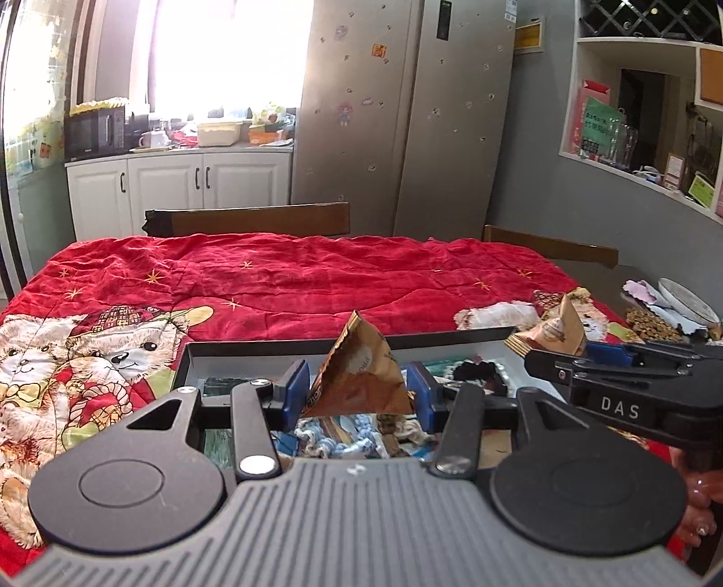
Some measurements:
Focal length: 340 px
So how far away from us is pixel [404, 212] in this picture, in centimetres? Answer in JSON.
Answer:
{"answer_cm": 144.1}
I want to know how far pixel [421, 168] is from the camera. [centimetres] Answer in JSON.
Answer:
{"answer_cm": 136.5}
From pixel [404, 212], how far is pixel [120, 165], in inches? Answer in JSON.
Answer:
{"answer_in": 59.1}
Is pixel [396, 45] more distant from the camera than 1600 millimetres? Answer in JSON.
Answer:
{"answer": false}
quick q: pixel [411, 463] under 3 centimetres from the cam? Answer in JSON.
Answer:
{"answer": false}
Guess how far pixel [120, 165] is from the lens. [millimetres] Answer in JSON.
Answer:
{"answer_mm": 1376}
